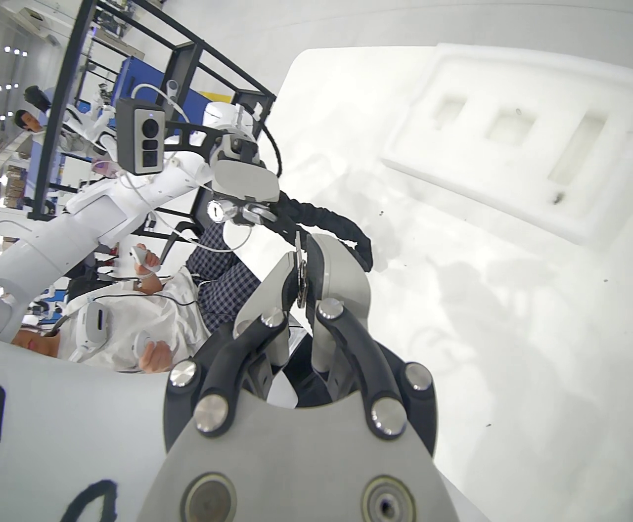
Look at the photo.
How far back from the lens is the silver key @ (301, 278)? About 0.117 m
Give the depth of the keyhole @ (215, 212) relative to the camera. About 0.195 m
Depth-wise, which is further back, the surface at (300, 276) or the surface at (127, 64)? The surface at (127, 64)
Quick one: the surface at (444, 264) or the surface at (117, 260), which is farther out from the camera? The surface at (117, 260)
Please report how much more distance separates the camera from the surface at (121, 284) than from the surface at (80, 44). About 0.241 m
